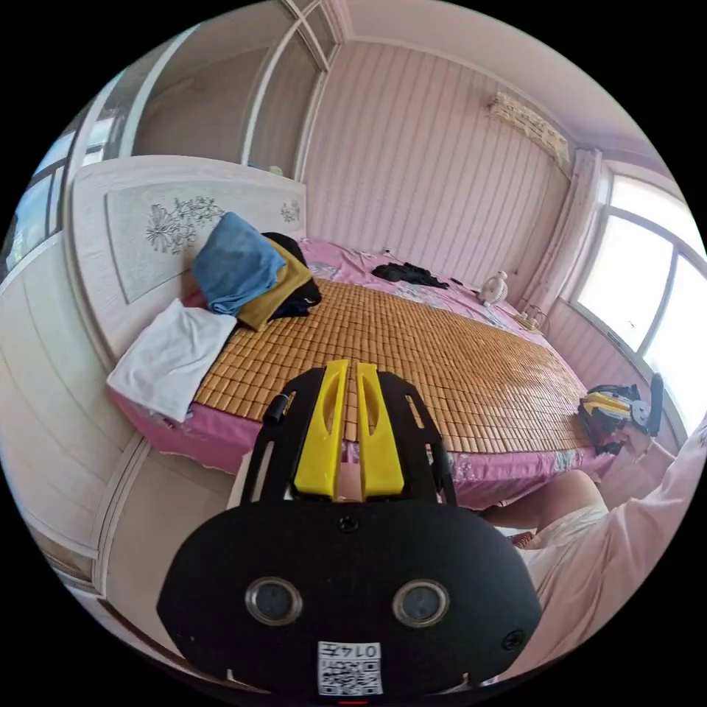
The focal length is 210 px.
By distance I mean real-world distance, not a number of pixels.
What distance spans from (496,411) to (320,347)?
0.67 metres

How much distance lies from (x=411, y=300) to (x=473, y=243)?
1.76 meters

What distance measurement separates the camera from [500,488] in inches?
20.16

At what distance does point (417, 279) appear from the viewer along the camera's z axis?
169.3cm

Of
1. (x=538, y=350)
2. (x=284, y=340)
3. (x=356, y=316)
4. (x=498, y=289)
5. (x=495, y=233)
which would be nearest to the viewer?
(x=284, y=340)

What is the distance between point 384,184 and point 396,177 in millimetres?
160

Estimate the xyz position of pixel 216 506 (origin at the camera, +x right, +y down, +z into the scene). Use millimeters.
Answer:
(-626, 647, 657)

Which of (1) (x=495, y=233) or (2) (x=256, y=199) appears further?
(1) (x=495, y=233)

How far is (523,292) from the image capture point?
7.839 ft

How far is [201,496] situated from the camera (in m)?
0.66

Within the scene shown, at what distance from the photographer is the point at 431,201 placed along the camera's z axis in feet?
6.30

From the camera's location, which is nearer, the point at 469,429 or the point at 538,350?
the point at 469,429

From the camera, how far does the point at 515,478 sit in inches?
19.05

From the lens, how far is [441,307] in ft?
4.42

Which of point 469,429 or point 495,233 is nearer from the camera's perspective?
point 469,429

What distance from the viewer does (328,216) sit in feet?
7.02

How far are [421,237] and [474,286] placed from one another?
0.94 metres

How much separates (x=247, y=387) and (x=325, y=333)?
35.9cm

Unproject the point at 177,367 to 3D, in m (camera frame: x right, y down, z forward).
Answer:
(-0.466, 0.020, 0.419)

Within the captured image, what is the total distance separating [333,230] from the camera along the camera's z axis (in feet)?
7.33

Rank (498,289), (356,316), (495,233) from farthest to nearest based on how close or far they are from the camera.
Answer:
(495,233)
(498,289)
(356,316)

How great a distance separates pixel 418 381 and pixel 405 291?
3.108 ft

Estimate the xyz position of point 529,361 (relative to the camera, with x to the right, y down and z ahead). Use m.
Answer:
(1.108, 0.006, 1.074)
